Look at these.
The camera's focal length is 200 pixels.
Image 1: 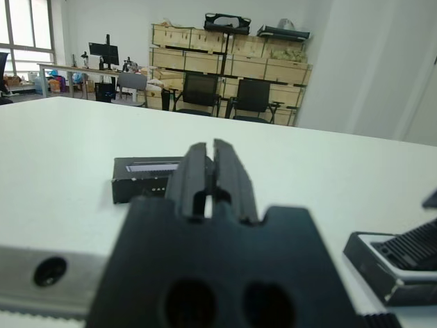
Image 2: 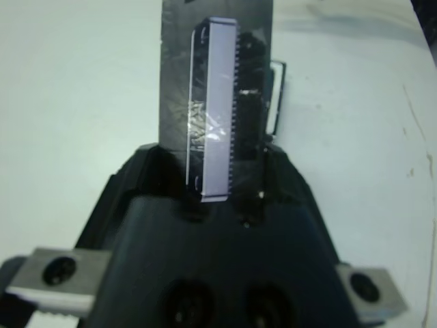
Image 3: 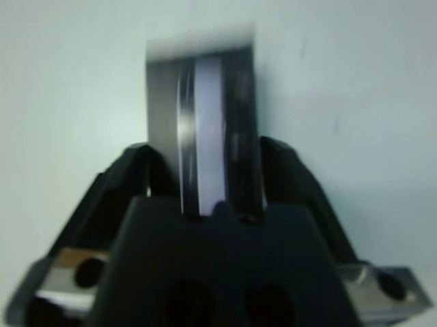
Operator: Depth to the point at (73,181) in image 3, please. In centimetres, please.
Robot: 11.9
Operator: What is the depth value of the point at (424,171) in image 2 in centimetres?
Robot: 19.4
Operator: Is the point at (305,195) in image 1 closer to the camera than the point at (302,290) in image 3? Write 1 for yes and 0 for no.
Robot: 0
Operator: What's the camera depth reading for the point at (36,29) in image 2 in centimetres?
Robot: 29.7
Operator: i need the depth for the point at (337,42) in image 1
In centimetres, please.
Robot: 214.6
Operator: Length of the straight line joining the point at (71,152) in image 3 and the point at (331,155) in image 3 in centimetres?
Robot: 14.3
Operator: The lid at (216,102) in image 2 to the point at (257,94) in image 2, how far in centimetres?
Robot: 1.9
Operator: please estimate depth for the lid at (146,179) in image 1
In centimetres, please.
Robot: 18.4
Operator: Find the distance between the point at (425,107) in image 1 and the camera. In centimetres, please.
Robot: 207.7
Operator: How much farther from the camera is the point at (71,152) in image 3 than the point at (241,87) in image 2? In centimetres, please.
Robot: 2.7
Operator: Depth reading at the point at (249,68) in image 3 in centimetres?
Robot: 8.7
